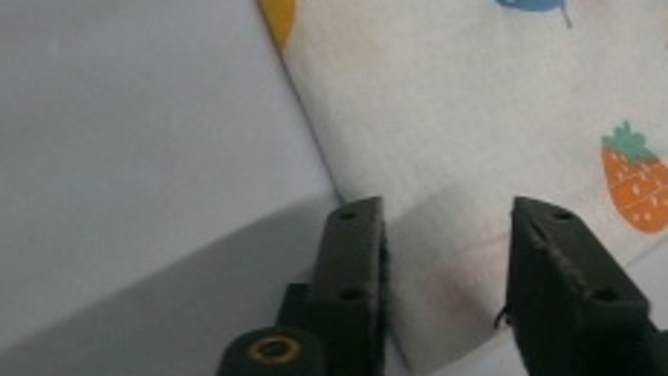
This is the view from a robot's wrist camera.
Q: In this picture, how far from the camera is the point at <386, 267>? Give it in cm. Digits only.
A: 10.7
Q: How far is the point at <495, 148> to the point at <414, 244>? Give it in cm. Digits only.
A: 3.1
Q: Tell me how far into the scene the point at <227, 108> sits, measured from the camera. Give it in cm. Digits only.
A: 11.0
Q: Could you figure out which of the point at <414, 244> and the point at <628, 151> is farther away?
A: point at <628, 151>
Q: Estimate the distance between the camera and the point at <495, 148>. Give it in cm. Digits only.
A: 13.0
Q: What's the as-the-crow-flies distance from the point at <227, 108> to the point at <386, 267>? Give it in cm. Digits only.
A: 3.9
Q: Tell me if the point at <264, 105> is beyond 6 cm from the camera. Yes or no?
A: yes
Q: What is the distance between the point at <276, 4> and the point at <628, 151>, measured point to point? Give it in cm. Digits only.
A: 9.0
